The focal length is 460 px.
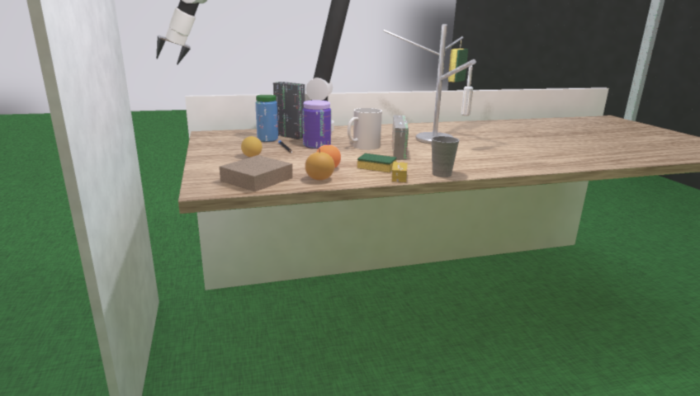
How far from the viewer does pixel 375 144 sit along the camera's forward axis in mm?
1359

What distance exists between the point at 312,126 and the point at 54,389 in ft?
3.423

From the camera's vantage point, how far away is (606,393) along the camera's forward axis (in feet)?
4.397

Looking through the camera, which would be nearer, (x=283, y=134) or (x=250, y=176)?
(x=250, y=176)

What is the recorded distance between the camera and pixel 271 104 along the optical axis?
4.515ft

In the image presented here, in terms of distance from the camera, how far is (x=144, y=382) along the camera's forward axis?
134.1 cm

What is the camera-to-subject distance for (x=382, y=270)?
6.495 feet

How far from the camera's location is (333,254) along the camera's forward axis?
1.905 metres

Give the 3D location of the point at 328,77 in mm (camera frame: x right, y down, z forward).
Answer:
(-68, -391, 1495)

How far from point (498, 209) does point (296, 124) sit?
1067 mm

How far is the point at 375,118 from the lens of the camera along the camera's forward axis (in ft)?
4.360

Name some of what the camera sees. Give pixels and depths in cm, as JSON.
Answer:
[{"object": "sponge", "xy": [456, 62], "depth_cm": 143.8}, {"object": "box", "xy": [399, 137], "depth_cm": 124.3}, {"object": "screwdriver", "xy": [467, 96], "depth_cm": 128.4}]

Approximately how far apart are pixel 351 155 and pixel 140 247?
733mm

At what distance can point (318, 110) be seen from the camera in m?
1.311

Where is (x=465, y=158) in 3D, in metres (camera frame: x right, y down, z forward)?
(0.324, -0.109, 1.292)

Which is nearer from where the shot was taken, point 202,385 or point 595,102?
point 202,385

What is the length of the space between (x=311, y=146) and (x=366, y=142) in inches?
6.27

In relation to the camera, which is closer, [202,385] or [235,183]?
[235,183]
